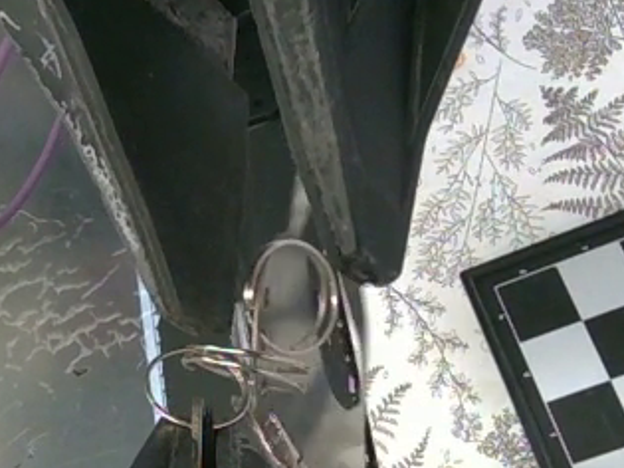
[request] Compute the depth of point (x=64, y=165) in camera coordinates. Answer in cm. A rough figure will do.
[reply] Estimated at 62 cm.
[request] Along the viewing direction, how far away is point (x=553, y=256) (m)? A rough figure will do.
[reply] I'd estimate 0.50 m.
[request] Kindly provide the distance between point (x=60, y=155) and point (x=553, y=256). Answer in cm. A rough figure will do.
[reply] It comes to 35 cm.
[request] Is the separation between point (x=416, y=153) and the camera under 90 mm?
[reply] nope
